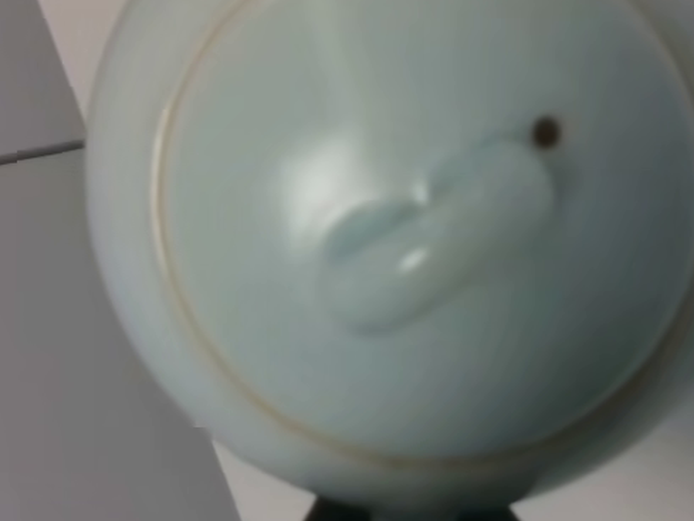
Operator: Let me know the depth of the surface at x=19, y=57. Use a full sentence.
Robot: Looking through the camera, the surface at x=19, y=57 is about 39.0 cm away.
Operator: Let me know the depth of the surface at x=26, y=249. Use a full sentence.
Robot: Looking through the camera, the surface at x=26, y=249 is about 40.3 cm away.
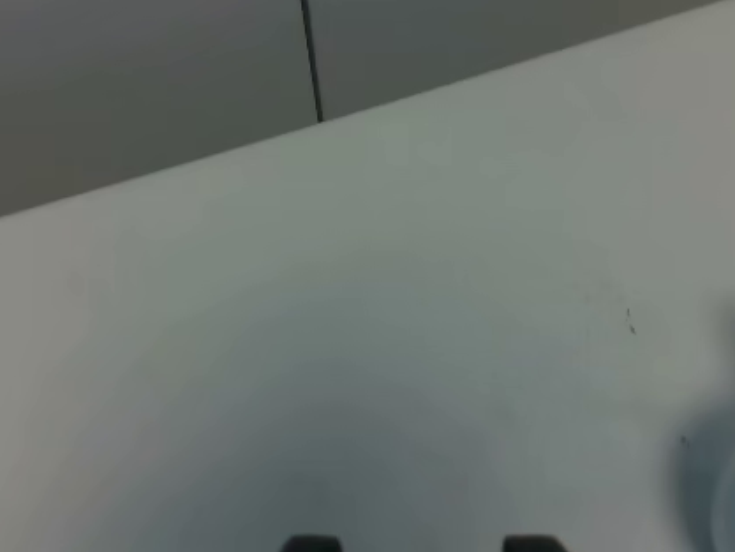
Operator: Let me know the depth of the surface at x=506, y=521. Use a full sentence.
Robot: Looking through the camera, the surface at x=506, y=521 is about 35.1 cm away.
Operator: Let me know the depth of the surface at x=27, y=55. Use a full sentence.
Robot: Looking through the camera, the surface at x=27, y=55 is about 50.6 cm away.
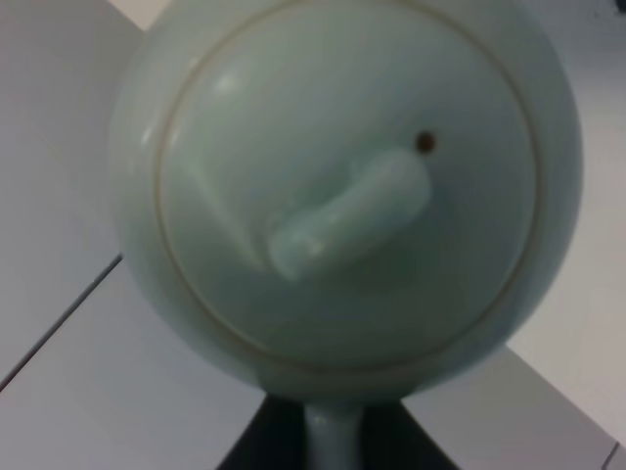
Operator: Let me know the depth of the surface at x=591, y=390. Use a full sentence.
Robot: Looking through the camera, the surface at x=591, y=390 is about 30.0 cm away.
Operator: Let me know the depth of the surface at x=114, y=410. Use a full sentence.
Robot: Looking through the camera, the surface at x=114, y=410 is about 40.9 cm away.
